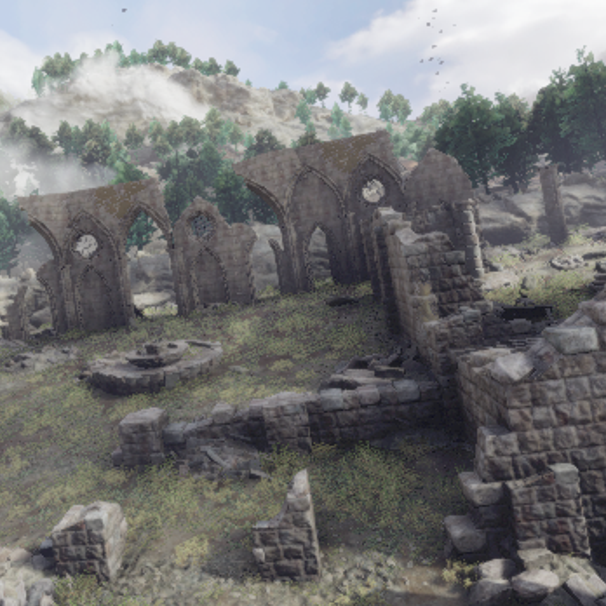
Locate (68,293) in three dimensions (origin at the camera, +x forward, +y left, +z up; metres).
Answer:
(36.27, 16.13, 0.64)

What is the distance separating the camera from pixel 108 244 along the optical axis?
121 ft

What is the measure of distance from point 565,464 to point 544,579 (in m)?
2.21

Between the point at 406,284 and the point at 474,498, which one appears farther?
the point at 406,284

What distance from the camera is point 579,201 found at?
49.5 m

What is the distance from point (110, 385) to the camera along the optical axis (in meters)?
24.1

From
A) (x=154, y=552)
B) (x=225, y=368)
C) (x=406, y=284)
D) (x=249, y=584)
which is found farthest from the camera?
(x=225, y=368)

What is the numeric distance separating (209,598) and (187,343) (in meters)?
15.8

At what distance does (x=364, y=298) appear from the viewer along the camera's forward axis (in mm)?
32903

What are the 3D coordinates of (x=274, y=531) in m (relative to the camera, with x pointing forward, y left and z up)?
(12.42, 0.71, -4.86)

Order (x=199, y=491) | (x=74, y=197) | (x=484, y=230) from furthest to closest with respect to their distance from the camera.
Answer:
(x=484, y=230), (x=74, y=197), (x=199, y=491)

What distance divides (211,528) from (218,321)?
1972 centimetres

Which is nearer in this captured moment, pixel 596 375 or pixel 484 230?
pixel 596 375

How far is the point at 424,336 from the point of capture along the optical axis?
20.6m

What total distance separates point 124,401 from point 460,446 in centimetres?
1357

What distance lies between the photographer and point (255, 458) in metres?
17.1

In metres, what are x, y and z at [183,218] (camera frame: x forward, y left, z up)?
(37.17, 8.30, 5.83)

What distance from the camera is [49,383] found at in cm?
2647

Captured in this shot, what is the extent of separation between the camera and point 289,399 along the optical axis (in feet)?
58.5

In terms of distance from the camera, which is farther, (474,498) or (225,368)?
(225,368)

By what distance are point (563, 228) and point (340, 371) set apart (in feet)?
71.1

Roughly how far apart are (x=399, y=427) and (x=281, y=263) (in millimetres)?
21896

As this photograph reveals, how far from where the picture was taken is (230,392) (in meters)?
22.4
